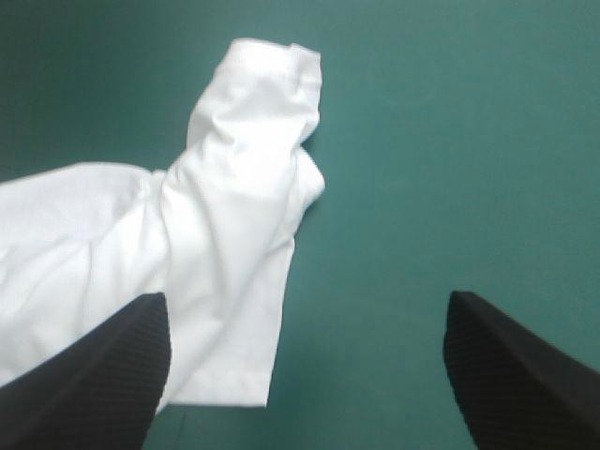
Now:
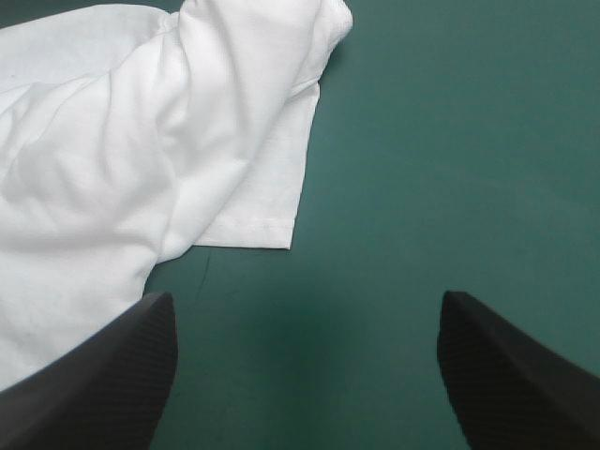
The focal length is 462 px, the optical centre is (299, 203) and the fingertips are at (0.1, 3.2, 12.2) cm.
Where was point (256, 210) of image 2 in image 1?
[232, 364]
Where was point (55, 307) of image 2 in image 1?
out of view
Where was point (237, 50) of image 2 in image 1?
[216, 222]
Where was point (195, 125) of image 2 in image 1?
[173, 290]
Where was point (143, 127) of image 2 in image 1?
[122, 301]
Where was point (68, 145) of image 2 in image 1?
[47, 319]
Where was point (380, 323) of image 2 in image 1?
out of view
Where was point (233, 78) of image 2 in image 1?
[212, 246]
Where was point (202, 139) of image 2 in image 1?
[179, 302]
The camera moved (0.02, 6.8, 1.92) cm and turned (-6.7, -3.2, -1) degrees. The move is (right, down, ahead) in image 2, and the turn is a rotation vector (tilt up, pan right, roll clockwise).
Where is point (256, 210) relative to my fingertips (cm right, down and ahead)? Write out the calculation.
In image 1: (232, 364)
Lens distortion: small
Without the rotation = (232, 364) rotated by (6.7, 3.2, 1) degrees = (258, 304)
Parallax in y = 304 − 210 = 94 px
Pixels from centre = 304 − 203 = 101 px
Depth = (focal length × move down − pixels from centre × move ahead) / parallax = (462 × 6.8 − 101 × 1.92) / 94 = (3141.6 − 193.92) / 94 = 2947.68 / 94 = 31.4 cm
Right of the camera = (x − centre x) × depth / focal length = (256 − 299) × 31.4 / 462 = -2.9 cm
Down from the camera = (y − centre y) × depth / focal length = (210 − 203) × 31.4 / 462 = 0.5 cm
From the fingertips = (right, down, depth) − fingertips = (-2.9, 0.5, 31.4) − (0.1, 3.2, 12.2) = (-3.0, -2.7, 19.2) cm
Would the fingertips close on that exact spot? no
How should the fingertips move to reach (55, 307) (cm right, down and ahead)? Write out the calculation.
In image 1: out of view, so can't triangulate
Depth ≈ 29.3 cm
Right of the camera ≈ -15.2 cm
Down from the camera ≈ 6.6 cm
From the fingertips = (right, down, depth) − fingertips = (-15.2, 6.6, 29.3) − (0.1, 3.2, 12.2) = (-15.3, 3.4, 17.1) cm
Would the fingertips close on that exact spot? no
